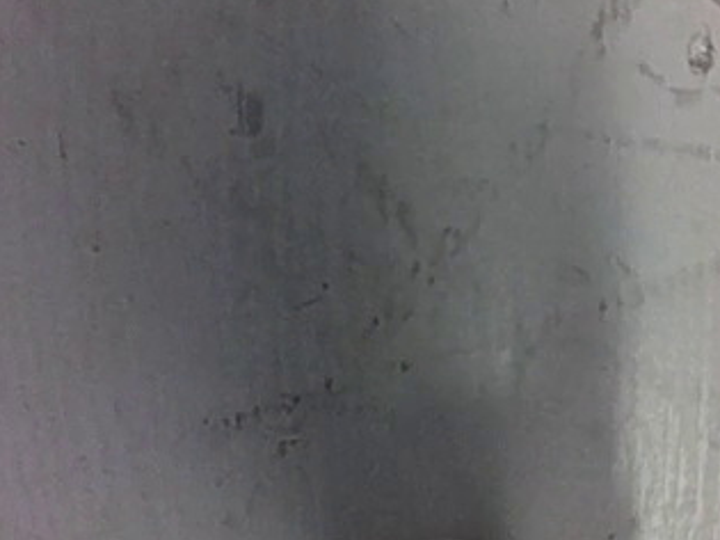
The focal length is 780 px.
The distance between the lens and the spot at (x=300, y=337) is 9.6cm.
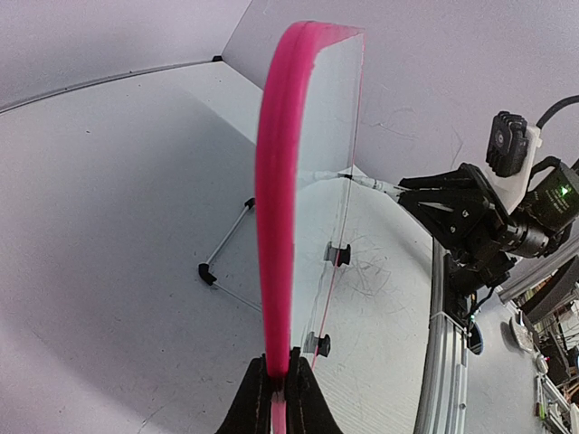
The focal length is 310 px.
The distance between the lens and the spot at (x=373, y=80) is 64.1cm.
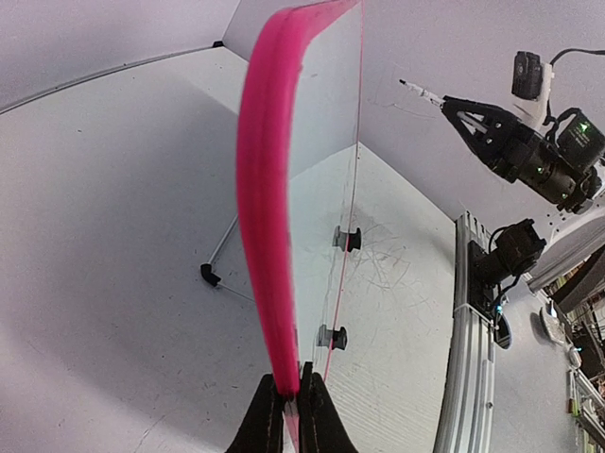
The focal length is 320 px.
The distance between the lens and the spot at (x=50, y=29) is 29.9cm.
